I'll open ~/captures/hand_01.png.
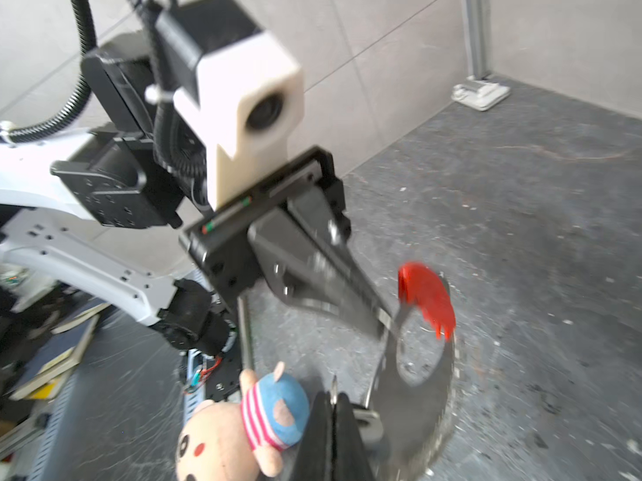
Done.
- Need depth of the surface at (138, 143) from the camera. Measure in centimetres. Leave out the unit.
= 20.9
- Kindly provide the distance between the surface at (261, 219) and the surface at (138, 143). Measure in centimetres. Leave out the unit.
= 12.1
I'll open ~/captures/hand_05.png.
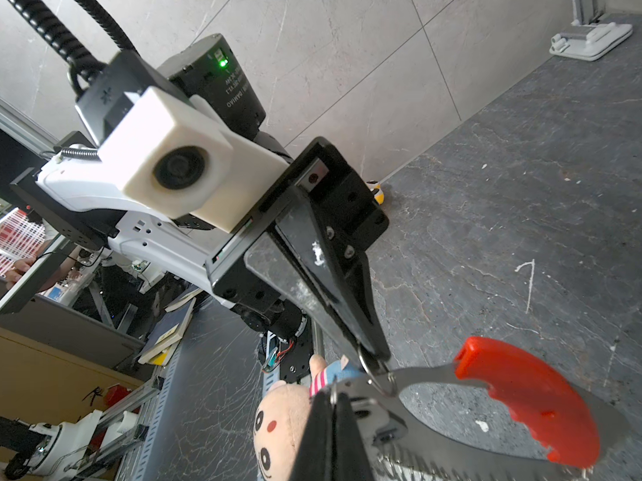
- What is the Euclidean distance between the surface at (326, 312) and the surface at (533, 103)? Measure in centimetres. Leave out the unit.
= 59.4
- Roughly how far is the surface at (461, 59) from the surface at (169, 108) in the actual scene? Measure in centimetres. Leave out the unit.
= 69.8
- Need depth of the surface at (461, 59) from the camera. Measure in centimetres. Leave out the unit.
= 60.9
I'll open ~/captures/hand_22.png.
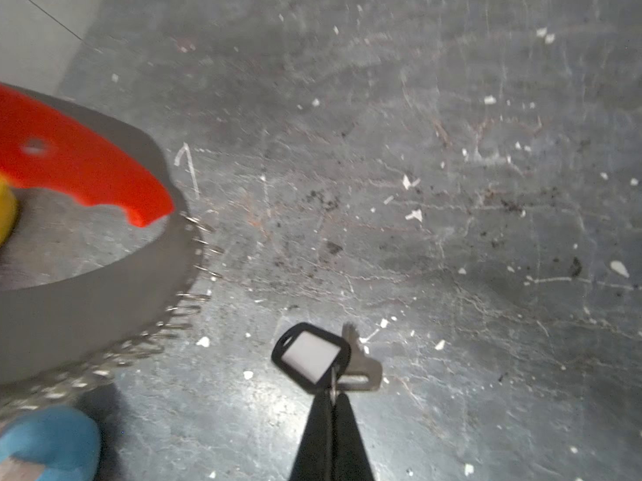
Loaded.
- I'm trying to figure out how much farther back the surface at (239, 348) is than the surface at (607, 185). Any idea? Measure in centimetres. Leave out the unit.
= 7.8
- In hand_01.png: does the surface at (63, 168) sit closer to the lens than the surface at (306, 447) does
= No
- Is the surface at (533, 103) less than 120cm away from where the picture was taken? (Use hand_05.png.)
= Yes
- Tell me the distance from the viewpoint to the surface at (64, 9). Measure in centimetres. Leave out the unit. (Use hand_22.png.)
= 52.2
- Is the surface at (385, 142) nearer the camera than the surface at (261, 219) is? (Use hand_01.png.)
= No
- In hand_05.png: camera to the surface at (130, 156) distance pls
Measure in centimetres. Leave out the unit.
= 9.7
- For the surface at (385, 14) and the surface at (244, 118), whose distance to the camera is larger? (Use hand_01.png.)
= surface at (385, 14)
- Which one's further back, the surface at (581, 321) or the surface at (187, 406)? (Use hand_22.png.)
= surface at (187, 406)
